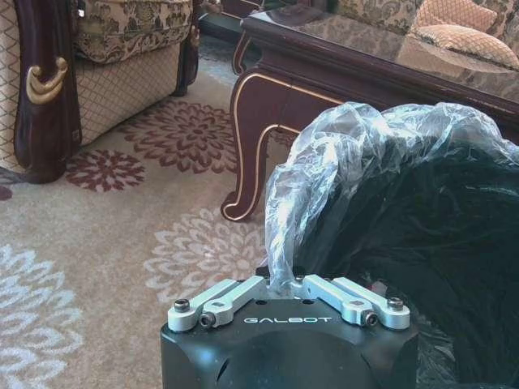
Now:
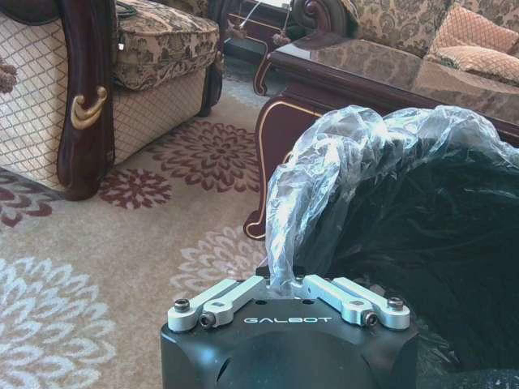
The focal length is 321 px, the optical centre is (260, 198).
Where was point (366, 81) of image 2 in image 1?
[345, 50]
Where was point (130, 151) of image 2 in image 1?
[98, 130]
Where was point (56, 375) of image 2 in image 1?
[16, 368]
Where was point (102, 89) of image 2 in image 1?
[61, 60]
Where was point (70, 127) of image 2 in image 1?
[27, 102]
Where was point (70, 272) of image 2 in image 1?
[32, 259]
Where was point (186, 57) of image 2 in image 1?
[157, 29]
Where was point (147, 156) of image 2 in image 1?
[119, 136]
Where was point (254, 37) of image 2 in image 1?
[230, 13]
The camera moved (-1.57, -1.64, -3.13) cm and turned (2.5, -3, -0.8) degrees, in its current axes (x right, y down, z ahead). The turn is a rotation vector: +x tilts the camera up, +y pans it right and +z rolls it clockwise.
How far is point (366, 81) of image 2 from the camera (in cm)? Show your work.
Same point in image 1: (345, 50)
Lens distortion: small
With the camera's turn undone = (345, 50) rotated by (-2.5, 3, 0.8) degrees = (363, 66)
Disparity in y = 66 - 81 = -15 px
Pixels from centre = 66 - 198 = -132 px
Depth = (focal length × move down - pixels from centre × move ahead) / disparity = (321 × (-1.64) - (-132) × (-3.13)) / (-15) = (-526.44 - 413.16) / (-15) = -939.6 / (-15) = 62.6 cm
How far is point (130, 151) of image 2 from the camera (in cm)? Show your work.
Same point in image 1: (98, 130)
Lens distortion: small
With the camera's turn undone = (98, 130) rotated by (-2.5, 3, 0.8) degrees = (121, 144)
Disparity in x = 121 - 130 = -9 px, too small to triangulate
Depth by eye ≈ 102.9 cm
